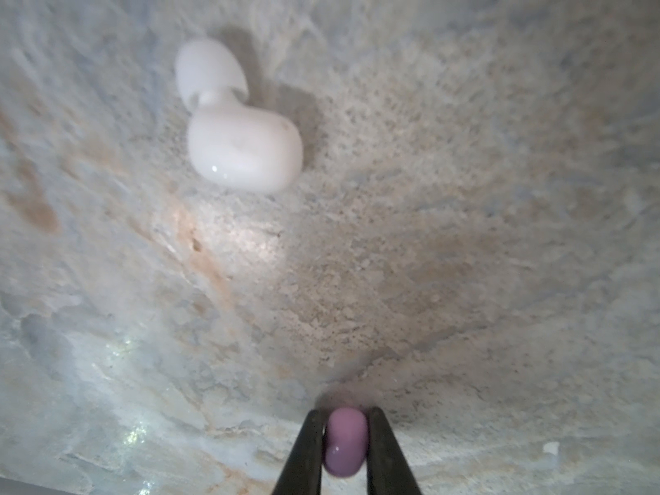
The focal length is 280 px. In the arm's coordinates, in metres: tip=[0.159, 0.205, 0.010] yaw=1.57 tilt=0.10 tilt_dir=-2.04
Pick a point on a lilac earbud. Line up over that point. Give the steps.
Lilac earbud: at (344, 444)
Where the gripper would land: (336, 426)
Error right in the image ≈ 0.003 m
Error up in the image ≈ 0.004 m
Image right, in the arm's axes = (cos(yaw), sin(yaw)) = (cos(1.57), sin(1.57)) = (0.001, 1.000)
Image up, in the arm's axes = (-sin(yaw), cos(yaw)) = (-1.000, 0.001)
Move = error right × image right + error up × image up = 0.003 × (0.001, 1.000) + 0.004 × (-1.000, 0.001) = (-0.004, 0.003) m
Goal = tip + move = (0.159, 0.205) + (-0.004, 0.003) = (0.155, 0.208) m
Distance to move = √((-0.004)² + 0.003²) = 0.005 m
Lined up before the move (within 0.02 m)? 0.005 < 0.02, so yes
